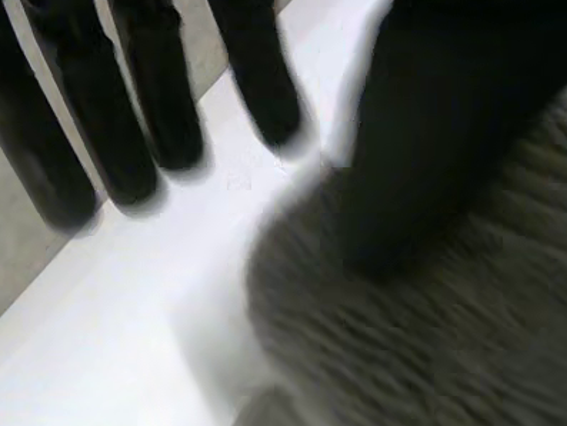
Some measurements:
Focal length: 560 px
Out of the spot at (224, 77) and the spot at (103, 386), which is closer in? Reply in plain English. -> Looks like the spot at (103, 386).
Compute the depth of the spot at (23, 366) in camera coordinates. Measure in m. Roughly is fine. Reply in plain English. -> It's roughly 0.37 m from the lens.
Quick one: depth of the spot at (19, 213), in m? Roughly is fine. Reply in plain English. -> Roughly 0.53 m.
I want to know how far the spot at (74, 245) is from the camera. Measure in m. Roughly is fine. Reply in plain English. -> It's roughly 0.52 m from the lens.
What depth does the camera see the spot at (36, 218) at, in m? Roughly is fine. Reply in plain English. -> That's 0.54 m.
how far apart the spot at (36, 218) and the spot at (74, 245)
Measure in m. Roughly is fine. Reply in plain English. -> About 0.06 m apart.
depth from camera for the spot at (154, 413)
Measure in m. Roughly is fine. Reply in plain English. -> The spot at (154, 413) sits about 0.21 m away.
